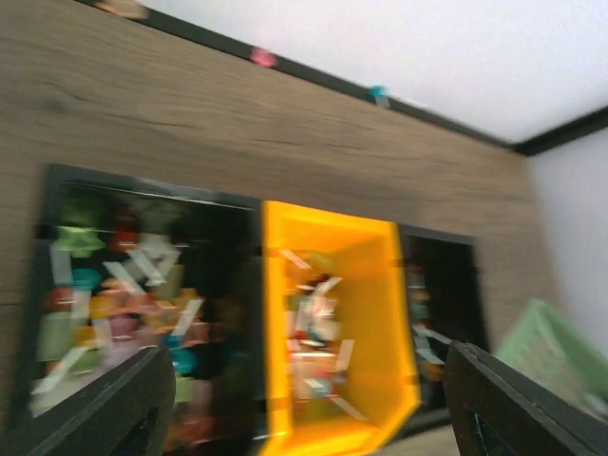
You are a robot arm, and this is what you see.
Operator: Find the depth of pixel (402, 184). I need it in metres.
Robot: 0.458 meters
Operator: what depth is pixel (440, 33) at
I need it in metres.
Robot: 0.415 meters
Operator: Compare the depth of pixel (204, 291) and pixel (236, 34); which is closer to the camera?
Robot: pixel (204, 291)
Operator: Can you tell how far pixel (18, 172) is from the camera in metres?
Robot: 0.233 meters
